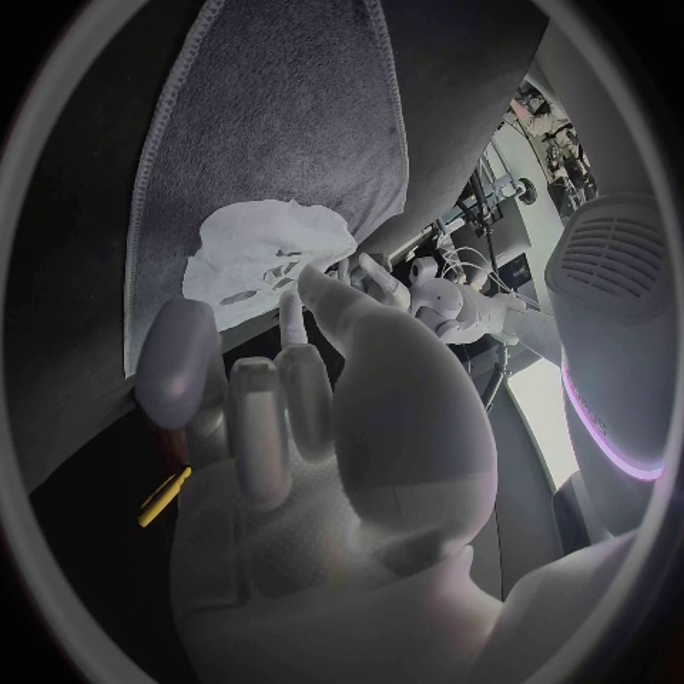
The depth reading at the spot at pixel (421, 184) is 23.9 cm.
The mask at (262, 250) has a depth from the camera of 16.2 cm.
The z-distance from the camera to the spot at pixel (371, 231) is 31.3 cm.
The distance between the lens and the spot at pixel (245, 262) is 16.0 cm.
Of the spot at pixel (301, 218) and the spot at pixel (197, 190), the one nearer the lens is the spot at pixel (197, 190).
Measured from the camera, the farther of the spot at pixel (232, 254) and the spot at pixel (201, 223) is the spot at pixel (232, 254).
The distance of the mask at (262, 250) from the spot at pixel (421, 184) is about 24.5 cm.
